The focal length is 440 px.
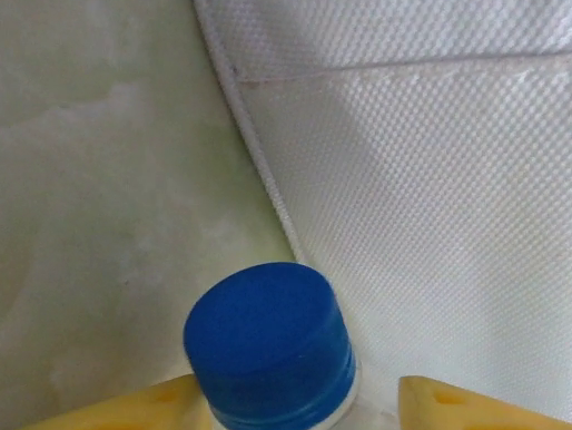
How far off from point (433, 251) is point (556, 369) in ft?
0.17

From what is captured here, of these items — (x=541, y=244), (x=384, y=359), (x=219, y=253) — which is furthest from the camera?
(x=384, y=359)

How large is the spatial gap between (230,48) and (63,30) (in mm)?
36

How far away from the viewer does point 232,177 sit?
0.11m

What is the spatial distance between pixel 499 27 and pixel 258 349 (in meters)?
0.07

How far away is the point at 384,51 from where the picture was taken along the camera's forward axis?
8.3cm

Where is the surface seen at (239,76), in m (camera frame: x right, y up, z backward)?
(-0.011, 0.032, -0.102)

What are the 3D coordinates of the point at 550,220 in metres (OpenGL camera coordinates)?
(0.053, -0.001, -0.086)

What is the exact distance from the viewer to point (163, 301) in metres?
0.10

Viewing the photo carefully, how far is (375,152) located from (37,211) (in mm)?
66

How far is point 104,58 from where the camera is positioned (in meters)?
0.08

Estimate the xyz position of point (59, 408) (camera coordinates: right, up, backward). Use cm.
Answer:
(-4.1, -3.5, -7.9)

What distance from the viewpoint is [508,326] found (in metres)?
0.11

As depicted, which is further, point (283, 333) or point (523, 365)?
point (523, 365)

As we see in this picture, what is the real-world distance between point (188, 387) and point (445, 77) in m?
0.07

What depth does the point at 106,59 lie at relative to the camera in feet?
0.26

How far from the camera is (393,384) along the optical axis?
16.5 centimetres

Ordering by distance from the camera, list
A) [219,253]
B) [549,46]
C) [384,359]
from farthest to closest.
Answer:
[384,359] → [219,253] → [549,46]

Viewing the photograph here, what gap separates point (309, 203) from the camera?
0.382 feet

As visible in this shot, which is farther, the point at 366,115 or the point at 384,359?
the point at 384,359

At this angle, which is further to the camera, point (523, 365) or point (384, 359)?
point (384, 359)

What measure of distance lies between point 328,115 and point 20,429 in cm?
8.0

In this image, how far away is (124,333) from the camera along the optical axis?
89 millimetres
